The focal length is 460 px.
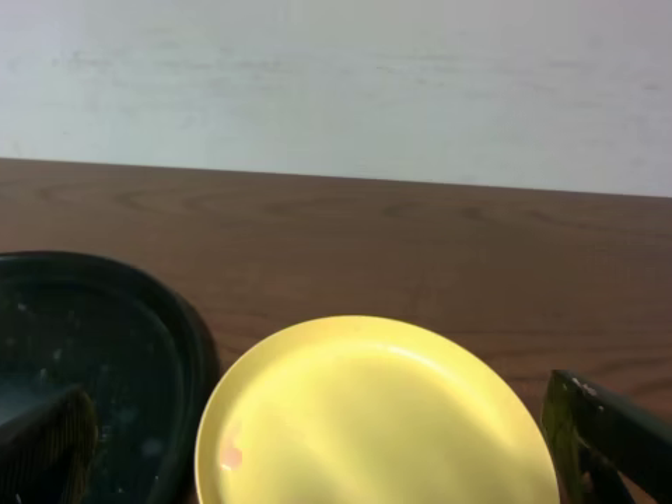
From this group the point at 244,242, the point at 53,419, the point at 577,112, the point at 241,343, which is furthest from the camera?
the point at 577,112

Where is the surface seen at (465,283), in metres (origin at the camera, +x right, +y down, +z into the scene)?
(0.115, 0.028, 0.415)

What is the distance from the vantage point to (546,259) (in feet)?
1.493

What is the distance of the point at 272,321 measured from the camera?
362 mm

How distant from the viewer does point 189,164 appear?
2.052ft

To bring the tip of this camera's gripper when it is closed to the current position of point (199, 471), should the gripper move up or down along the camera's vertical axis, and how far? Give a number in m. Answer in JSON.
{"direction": "down", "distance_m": 0.077}

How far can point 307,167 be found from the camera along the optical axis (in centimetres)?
61.1

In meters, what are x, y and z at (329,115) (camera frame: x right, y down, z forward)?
(-0.009, -0.172, 0.573)

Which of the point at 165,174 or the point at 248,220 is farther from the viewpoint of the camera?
the point at 165,174

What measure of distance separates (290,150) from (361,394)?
391mm

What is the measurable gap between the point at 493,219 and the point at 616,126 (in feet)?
0.615

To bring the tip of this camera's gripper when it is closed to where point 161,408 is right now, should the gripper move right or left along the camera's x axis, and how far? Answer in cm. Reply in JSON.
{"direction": "left", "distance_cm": 10.4}

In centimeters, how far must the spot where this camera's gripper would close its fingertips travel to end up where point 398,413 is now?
20.2

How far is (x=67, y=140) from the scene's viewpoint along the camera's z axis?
0.625 metres

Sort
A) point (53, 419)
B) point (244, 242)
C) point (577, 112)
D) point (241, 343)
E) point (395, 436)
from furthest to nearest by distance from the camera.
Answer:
point (577, 112), point (244, 242), point (241, 343), point (395, 436), point (53, 419)

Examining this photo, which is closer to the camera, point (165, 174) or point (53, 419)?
point (53, 419)

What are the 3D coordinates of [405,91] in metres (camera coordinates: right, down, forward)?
(0.082, -0.192, 0.550)

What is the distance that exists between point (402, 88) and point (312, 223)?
0.200m

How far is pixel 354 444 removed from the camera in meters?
0.262

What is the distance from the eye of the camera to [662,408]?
0.307 metres

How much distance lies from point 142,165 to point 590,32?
0.574m

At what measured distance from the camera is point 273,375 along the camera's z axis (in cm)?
28.8

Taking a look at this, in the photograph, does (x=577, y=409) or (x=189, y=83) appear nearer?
(x=577, y=409)

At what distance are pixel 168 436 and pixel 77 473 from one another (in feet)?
0.642

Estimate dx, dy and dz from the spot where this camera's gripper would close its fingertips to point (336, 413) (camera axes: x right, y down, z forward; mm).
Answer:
(7, 64, 183)

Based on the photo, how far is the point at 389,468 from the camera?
25.1cm

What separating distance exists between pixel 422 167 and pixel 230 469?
1.487ft
